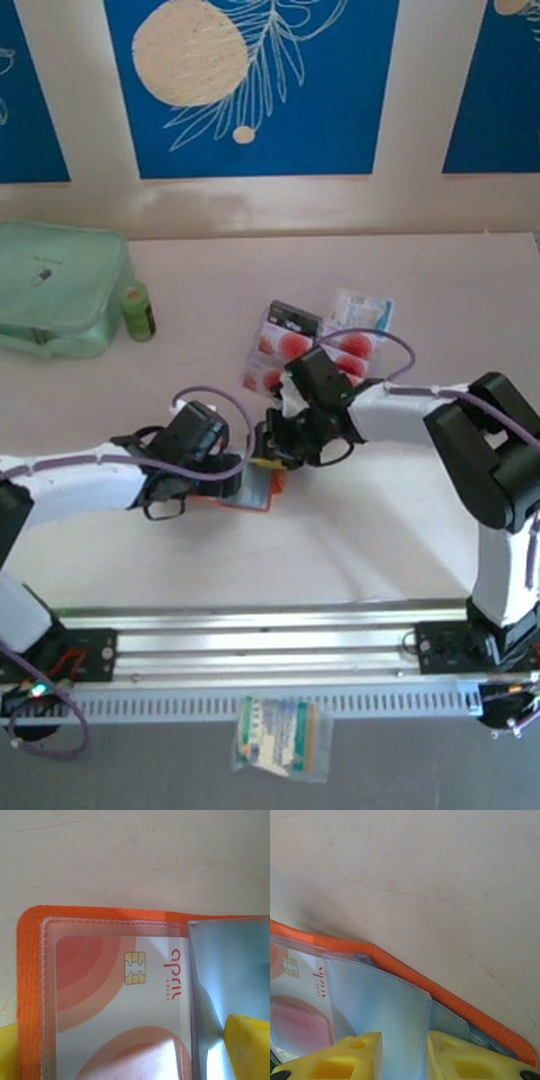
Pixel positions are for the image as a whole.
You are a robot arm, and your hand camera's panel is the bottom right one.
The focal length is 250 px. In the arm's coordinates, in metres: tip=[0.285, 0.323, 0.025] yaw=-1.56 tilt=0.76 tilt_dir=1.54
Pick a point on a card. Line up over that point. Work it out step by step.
Card: pixel (287, 985)
Where the gripper would land: (414, 1035)
Offset right in the image ≈ -0.070 m
Offset up in the image ≈ 0.001 m
Image right, in the arm's axes = (cos(yaw), sin(yaw)) = (cos(-1.56), sin(-1.56)) = (0.011, -1.000)
Image up, in the arm's axes = (-sin(yaw), cos(yaw)) = (1.000, 0.011)
Move = offset right * image right + offset up * image up = -0.070 * (0.011, -1.000) + 0.001 * (1.000, 0.011) = (0.000, 0.070) m
New position = tip + move = (0.285, 0.323) + (0.000, 0.070) = (0.285, 0.393) m
Length of the move = sqrt(0.000^2 + 0.070^2) = 0.070 m
Lined up to begin with (within 0.02 m)? 0.070 >= 0.02, so no
